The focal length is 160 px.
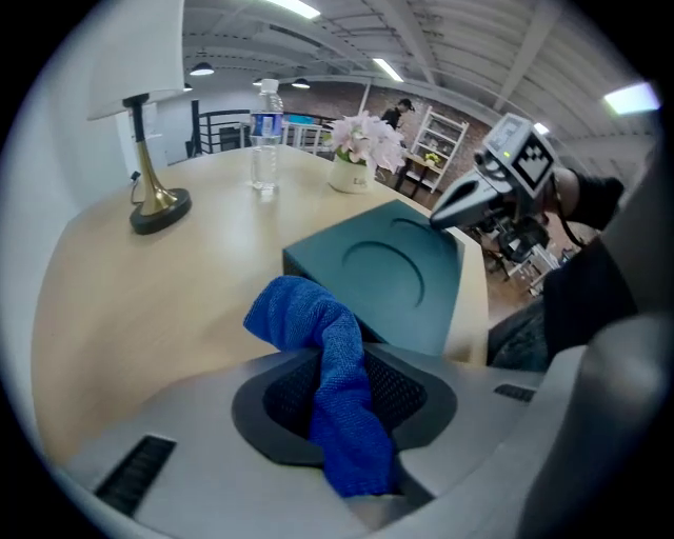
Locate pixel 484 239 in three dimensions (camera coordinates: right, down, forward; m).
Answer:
(2.973, -0.551, 2.538)

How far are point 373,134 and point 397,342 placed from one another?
0.38 meters

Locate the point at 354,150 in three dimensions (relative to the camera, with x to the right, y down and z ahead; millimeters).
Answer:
(34, -251, 297)

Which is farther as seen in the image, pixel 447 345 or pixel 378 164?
pixel 378 164

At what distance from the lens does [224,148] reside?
104.05 inches

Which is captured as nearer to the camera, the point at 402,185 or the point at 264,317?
the point at 264,317

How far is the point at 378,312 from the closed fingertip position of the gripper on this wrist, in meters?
0.03

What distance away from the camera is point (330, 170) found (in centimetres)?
51.1

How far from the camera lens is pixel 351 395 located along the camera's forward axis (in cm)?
6.8

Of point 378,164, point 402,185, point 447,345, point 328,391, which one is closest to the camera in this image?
point 328,391

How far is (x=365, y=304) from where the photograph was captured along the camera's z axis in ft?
0.40

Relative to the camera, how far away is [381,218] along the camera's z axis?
0.20m

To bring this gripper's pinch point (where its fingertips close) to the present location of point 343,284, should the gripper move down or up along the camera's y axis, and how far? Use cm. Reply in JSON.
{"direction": "up", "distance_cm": 3.9}

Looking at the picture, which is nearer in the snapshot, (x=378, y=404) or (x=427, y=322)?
(x=378, y=404)

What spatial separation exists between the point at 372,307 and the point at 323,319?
3.7cm

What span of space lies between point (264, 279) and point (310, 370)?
0.450 ft

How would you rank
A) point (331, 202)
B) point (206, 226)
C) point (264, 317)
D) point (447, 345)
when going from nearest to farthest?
point (264, 317)
point (447, 345)
point (206, 226)
point (331, 202)

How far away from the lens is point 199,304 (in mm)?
142

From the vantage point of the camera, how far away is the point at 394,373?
0.206 ft

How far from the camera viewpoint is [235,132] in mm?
2487

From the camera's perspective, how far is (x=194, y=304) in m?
0.14

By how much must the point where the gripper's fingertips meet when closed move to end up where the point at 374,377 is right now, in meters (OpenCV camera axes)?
(0.011, 0.007, -0.035)

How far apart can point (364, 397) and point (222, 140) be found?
461.9 cm

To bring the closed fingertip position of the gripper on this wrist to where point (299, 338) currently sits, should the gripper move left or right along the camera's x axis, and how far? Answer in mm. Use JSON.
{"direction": "left", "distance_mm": 33}

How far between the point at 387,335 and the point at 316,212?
272mm

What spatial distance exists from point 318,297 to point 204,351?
0.13 meters

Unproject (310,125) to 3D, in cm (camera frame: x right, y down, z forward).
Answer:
(-54.7, -272.4, 245.6)
